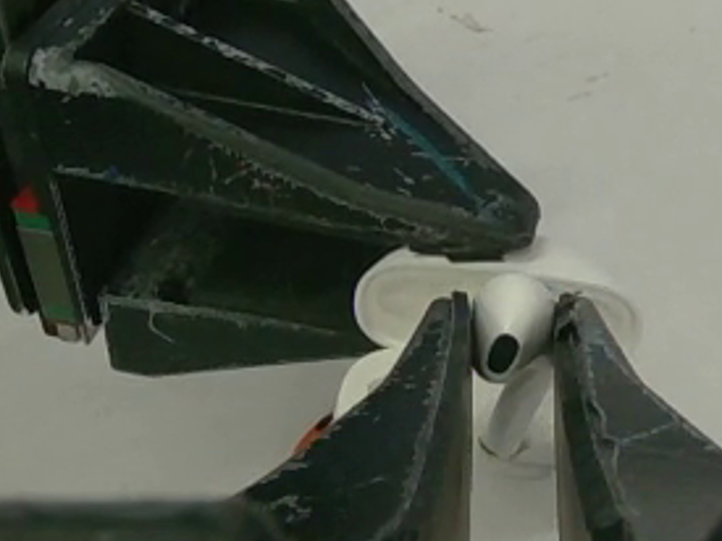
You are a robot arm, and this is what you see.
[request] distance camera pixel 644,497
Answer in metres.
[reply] 0.076 m.
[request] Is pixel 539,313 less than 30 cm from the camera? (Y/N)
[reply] Y.
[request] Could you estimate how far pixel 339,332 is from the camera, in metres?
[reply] 0.185 m.
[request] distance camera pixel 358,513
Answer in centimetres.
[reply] 7.6 cm.
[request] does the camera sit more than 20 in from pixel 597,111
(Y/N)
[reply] N.
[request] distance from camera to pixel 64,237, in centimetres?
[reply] 18.7 cm.
